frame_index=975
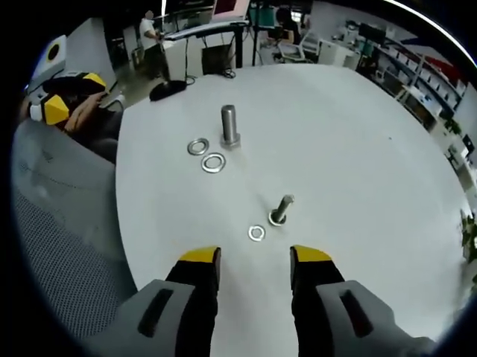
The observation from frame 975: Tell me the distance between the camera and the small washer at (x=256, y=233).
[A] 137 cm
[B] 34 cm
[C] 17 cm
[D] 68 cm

[C] 17 cm

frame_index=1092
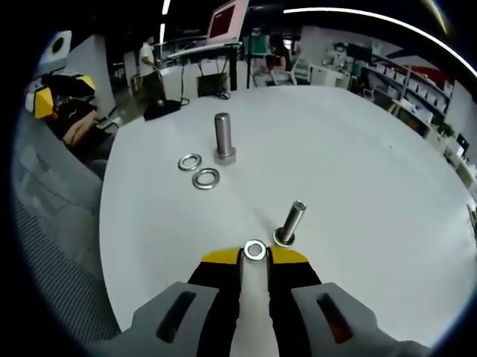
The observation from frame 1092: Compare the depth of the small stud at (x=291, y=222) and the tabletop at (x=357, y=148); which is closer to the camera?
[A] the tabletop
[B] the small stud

[B] the small stud

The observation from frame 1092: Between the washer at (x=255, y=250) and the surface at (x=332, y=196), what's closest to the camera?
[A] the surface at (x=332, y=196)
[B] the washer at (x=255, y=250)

[B] the washer at (x=255, y=250)

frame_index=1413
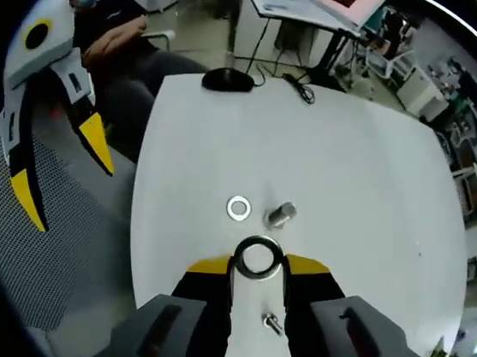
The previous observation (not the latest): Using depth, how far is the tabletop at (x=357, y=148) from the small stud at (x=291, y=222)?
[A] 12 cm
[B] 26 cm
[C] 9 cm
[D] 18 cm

[B] 26 cm

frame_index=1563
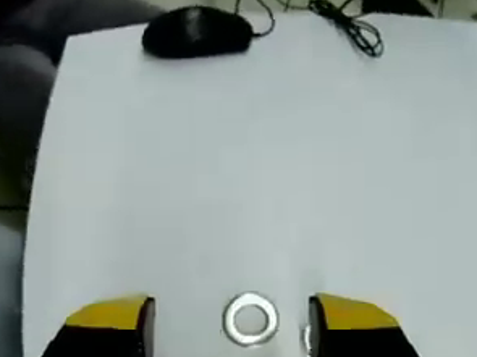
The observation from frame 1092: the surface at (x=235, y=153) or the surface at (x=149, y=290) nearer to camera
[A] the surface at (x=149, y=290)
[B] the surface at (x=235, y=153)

[A] the surface at (x=149, y=290)

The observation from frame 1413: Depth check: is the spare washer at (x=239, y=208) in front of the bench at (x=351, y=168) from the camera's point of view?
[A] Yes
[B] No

[A] Yes

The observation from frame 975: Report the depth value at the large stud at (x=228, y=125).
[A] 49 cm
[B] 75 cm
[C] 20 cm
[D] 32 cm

[C] 20 cm

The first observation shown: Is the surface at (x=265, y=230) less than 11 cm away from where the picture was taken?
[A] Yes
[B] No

[B] No

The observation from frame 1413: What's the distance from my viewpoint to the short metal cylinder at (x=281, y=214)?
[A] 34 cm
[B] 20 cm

[B] 20 cm

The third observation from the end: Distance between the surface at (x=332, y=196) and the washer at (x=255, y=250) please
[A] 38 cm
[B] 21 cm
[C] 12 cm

[C] 12 cm

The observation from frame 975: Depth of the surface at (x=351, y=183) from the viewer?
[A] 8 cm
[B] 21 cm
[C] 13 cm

[B] 21 cm

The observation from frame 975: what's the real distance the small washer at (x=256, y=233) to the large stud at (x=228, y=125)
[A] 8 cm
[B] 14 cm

[B] 14 cm

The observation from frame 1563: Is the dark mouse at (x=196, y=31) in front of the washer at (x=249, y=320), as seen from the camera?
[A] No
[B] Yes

[A] No

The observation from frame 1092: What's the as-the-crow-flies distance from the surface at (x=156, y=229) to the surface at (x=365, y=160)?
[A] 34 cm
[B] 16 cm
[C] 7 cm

[A] 34 cm

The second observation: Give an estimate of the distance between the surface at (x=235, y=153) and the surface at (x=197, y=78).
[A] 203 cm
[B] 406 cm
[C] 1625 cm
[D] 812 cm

[A] 203 cm

